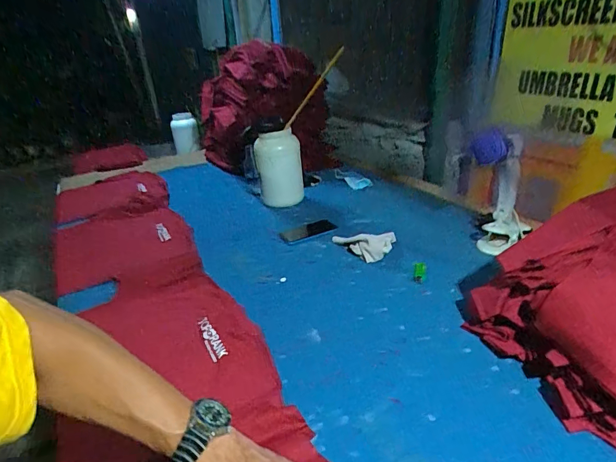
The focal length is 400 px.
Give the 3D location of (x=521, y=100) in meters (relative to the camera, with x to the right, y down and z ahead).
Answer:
(0.671, -0.410, 1.259)

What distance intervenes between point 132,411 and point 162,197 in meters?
1.204

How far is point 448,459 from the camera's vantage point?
1.775 feet

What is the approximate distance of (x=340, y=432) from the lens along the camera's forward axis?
590 millimetres

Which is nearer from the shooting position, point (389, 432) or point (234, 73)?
point (389, 432)

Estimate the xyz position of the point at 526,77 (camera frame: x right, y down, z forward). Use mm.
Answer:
(666, -468, 1223)

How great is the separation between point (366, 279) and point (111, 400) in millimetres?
660

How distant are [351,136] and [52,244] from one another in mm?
1314

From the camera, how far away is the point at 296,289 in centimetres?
94.4

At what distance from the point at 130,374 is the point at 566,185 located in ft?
4.154

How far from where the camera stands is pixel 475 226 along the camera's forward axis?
1089 millimetres

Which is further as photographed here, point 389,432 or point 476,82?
point 476,82

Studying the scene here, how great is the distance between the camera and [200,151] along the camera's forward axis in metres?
2.079

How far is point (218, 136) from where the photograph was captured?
189.1 cm

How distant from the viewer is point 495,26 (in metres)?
1.297

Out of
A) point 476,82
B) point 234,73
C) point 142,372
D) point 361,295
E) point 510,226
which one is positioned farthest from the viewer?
point 234,73

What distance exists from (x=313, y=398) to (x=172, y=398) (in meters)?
0.306

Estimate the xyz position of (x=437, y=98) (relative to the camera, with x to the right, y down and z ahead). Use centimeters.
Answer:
(50.5, -51.7, 156.3)

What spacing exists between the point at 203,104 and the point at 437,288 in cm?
160.7

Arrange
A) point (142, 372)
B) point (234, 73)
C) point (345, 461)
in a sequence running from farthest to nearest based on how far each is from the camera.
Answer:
1. point (234, 73)
2. point (345, 461)
3. point (142, 372)

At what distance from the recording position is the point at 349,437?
1.905 feet

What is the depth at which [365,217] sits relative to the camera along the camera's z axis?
128.0 cm
